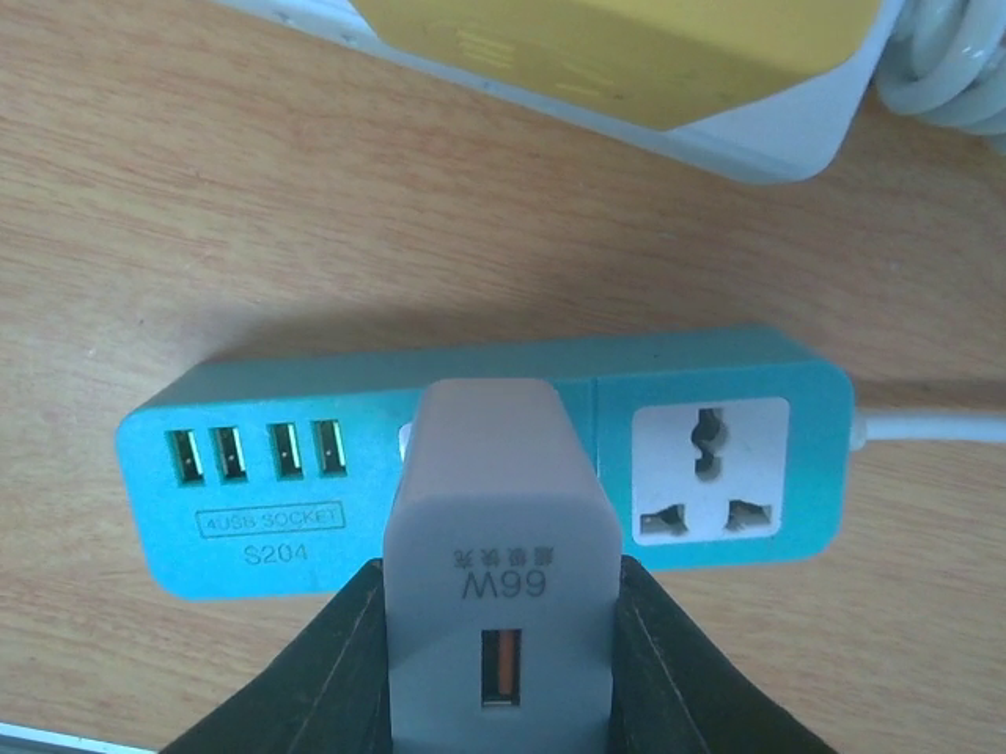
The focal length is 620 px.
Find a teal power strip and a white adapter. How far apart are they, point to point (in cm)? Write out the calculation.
Teal power strip: at (260, 464), depth ~ 13.2 cm
White adapter: at (505, 534), depth ~ 7.3 cm
Gap across the image ~ 5.2 cm
Depth gap = 13.2 - 7.3 = 5.9 cm
Total distance = sqrt(gap across the image**2 + depth gap**2) = sqrt(5.2**2 + 5.9**2) = 7.9 cm
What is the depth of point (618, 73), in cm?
7.8
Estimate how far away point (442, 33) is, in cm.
8.6
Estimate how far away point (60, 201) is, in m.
0.14
